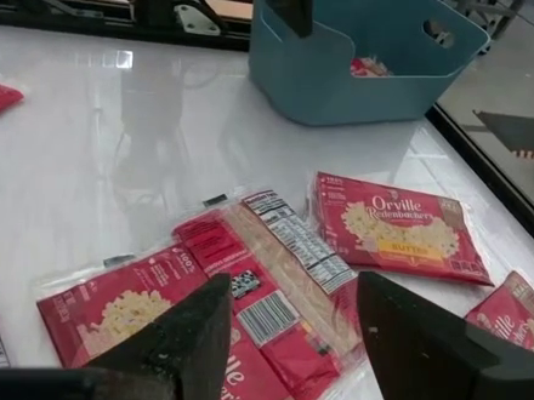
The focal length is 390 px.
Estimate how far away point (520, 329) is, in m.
0.31
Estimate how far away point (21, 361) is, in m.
0.22
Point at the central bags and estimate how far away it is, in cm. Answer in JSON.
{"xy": [289, 327], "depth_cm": 26.6}
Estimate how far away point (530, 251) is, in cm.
40.7
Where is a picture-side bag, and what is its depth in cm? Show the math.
Pixel: (398, 230)
Endpoints: (312, 213), (473, 245)
Size in pixels = √((473 - 312)² + (245 - 213)²) = 164 px
Real size ≈ 15.8 cm
Distance from the camera = focal length · real size / size in pixels = 390 · 15.8 / 164 = 37.6 cm
